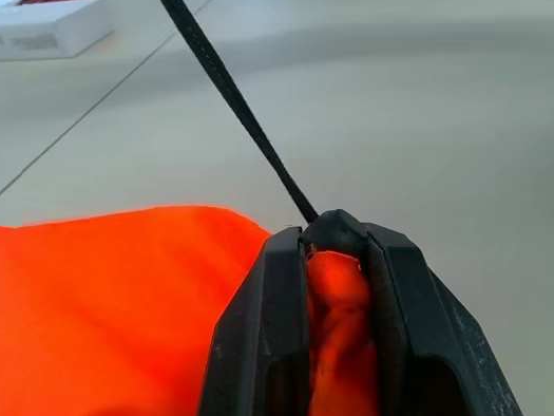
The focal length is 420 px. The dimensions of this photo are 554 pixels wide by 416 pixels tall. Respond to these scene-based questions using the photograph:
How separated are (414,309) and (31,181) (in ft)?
0.778

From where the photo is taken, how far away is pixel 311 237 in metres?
0.086

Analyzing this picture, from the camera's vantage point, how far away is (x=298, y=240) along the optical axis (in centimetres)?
8.4

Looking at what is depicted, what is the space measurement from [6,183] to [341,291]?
0.237 meters

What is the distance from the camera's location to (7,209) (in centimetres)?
21.9

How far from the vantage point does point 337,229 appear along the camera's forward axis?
0.285 ft

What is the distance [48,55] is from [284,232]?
422 mm

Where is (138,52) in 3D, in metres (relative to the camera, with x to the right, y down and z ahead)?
(-0.124, -0.141, 0.379)

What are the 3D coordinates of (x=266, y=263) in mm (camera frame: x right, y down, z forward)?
(-2, 10, 75)

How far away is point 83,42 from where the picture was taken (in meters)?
0.417

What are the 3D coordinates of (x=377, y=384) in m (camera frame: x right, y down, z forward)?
(0.016, 0.028, 0.065)

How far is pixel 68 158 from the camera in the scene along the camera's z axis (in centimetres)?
24.8

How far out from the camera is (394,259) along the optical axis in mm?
72

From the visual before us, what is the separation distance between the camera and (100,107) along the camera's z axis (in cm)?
29.6

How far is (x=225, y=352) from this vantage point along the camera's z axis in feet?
0.199

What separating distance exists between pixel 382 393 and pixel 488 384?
0.052 ft
